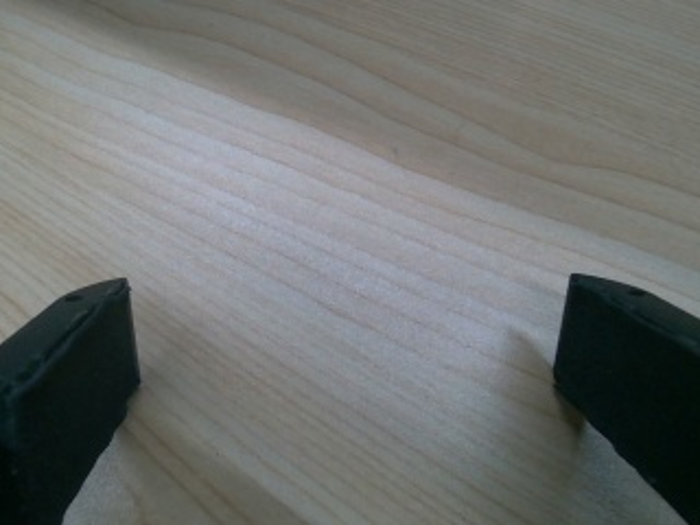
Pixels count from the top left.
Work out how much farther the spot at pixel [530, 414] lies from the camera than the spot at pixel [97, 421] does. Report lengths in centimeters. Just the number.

3.3

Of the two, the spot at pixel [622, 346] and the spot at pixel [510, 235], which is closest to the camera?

spot at pixel [622, 346]

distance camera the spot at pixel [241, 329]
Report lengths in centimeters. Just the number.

10.0

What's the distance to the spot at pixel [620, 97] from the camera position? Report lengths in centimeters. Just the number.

14.3

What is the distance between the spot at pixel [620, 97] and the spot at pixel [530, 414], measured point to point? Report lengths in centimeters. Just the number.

9.9

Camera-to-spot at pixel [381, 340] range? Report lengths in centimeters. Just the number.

10.2

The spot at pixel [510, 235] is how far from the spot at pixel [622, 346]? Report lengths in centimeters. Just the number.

4.7

